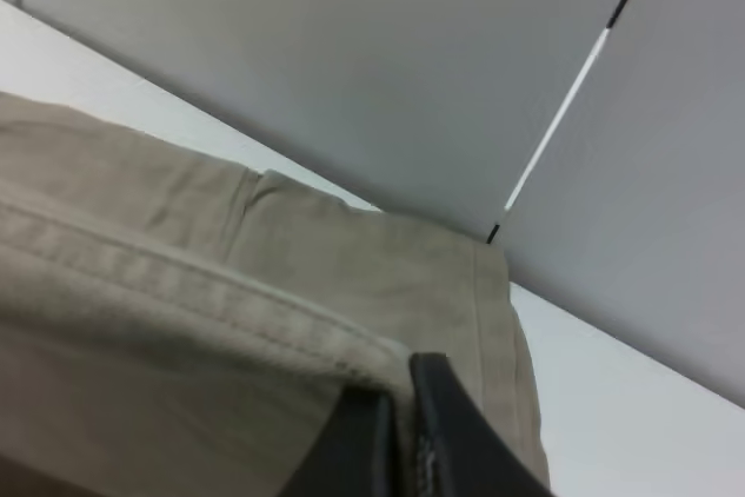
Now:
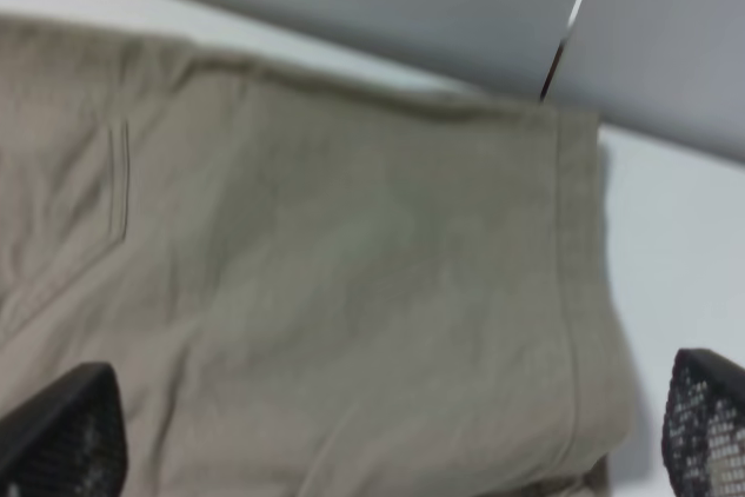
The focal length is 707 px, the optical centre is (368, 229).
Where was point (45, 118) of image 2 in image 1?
[53, 174]
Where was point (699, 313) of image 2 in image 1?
[566, 442]
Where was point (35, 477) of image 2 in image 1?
on the gripper
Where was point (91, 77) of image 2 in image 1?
[99, 155]
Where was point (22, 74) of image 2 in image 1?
[41, 140]
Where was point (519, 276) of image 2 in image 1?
hidden
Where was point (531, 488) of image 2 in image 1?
out of view
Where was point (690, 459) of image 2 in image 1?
on the gripper
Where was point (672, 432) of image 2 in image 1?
on the gripper
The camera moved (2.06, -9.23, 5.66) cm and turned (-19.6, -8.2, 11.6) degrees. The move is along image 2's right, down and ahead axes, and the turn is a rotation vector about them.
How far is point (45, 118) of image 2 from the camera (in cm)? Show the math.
In image 1: (53, 174)
Lens distortion: small
Corrected for the turn = (53, 174) rotated by (19.6, 8.2, -11.6) degrees = (121, -16)
Disparity in y = -16 - 118 = -134 px
Pixels from centre = -16 - 229 = -245 px
Depth = (focal length * move down - pixels from centre * move ahead) / disparity = (707 * (-9.23) - (-245) * 5.66) / (-134) = (-6525.61 - (-1386.7)) / (-134) = -5138.91 / (-134) = 38.4 cm
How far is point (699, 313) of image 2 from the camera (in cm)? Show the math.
In image 1: (566, 442)
Lens distortion: small
Corrected for the turn = (566, 442) rotated by (19.6, 8.2, -11.6) degrees = (688, 145)
Disparity in y = 145 - 313 = -168 px
Pixels from centre = 145 - 229 = -84 px
Depth = (focal length * move down - pixels from centre * move ahead) / disparity = (707 * (-9.23) - (-84) * 5.66) / (-168) = (-6525.61 - (-475.44)) / (-168) = -6050.17 / (-168) = 36.0 cm
